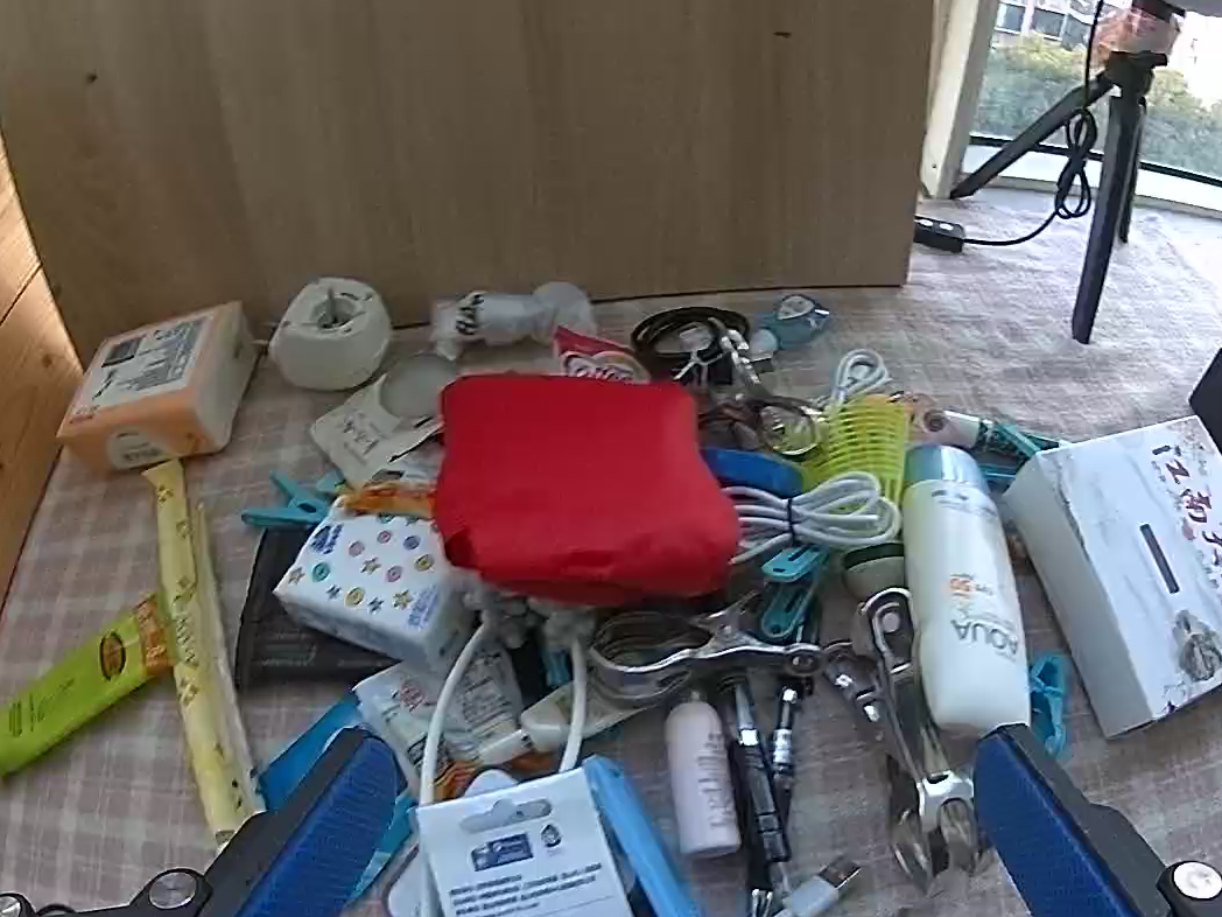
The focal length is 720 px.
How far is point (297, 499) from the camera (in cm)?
30.2
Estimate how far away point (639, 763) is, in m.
0.252
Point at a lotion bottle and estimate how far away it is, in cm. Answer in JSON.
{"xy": [967, 615], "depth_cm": 22.7}
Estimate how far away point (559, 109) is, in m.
0.310
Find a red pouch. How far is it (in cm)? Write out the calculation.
Location: (578, 488)
Edge pixels: (438, 483), (727, 499)
Apparent size = sqrt((727 - 438)**2 + (499 - 483)**2) = 289 px
Real size ~ 9.9 cm
Depth = focal length * real size / apparent size = 720 * 9.9 / 289 = 24.7 cm
